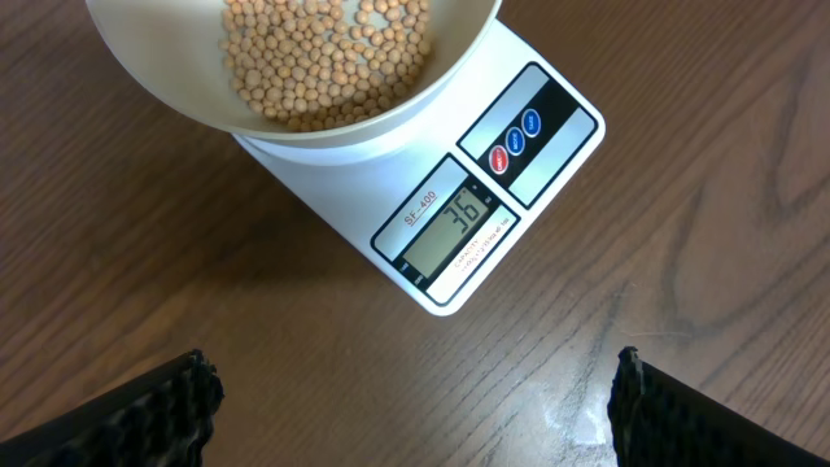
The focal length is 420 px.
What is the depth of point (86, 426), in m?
0.062
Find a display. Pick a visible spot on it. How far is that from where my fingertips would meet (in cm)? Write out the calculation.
Where the fingertips would meet: pixel (415, 383), depth ~ 9.5 cm
Display: pixel (462, 214), depth ~ 23.8 cm
Forward = object depth - fingertip depth = 23.8 - 9.5 = 14.3 cm
Right of the fingertips ~ 2.5 cm
Down from the fingertips ~ -4.5 cm
Distance = sqrt(forward**2 + right**2 + down**2) = sqrt(14.3**2 + 2.5**2 + (-4.5)**2) = 15.2 cm
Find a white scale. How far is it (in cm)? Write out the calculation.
Position in the image: (433, 206)
Edges: (339, 231), (514, 34)
Size in the image = sqrt((514 - 339)**2 + (231 - 34)**2) = 264 px
Actual size ~ 15.3 cm
Distance from the camera = focal length * actual size / size in the image = 420 * 15.3 / 264 = 24.3 cm
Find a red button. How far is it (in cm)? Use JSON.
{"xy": [499, 161], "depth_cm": 24.2}
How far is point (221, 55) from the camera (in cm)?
21.6
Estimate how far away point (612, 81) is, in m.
0.265
